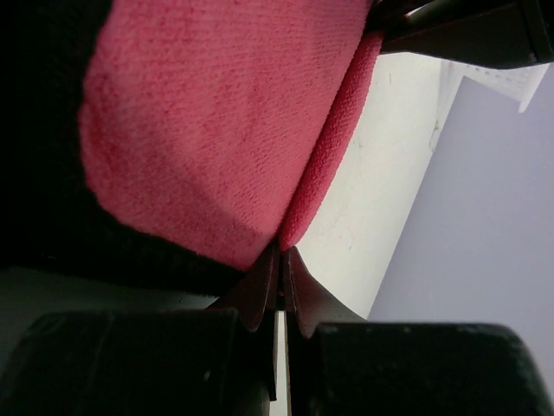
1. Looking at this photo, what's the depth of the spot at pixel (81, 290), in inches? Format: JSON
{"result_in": 3.2}
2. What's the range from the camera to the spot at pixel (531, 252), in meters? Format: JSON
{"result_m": 0.577}
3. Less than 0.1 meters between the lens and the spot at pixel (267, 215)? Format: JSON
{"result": false}
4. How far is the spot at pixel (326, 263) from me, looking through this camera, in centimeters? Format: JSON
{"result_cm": 25.9}
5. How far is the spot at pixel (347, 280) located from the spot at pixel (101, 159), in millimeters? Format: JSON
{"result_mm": 299}
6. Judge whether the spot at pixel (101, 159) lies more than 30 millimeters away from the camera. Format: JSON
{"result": true}
